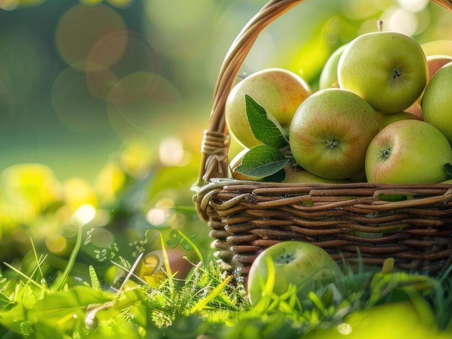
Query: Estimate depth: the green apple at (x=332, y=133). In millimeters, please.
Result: 777 mm.
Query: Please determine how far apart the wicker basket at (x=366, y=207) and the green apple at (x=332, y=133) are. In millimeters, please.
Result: 77 mm.
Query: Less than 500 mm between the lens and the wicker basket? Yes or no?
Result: No.
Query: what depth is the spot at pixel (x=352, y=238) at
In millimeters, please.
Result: 742 mm.
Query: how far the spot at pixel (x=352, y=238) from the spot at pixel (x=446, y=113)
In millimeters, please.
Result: 131 mm.
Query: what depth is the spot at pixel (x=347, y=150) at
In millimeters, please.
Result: 786 mm.
